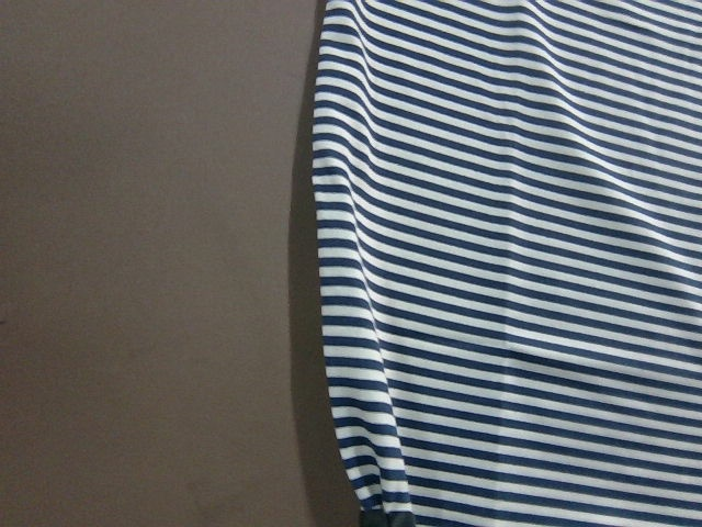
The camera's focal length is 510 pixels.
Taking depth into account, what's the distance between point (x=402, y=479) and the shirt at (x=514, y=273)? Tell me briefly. That's roughly 9 centimeters.
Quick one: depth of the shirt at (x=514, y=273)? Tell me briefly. The depth is 20 centimeters.
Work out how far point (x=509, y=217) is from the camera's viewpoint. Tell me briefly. Approximately 21 centimeters.
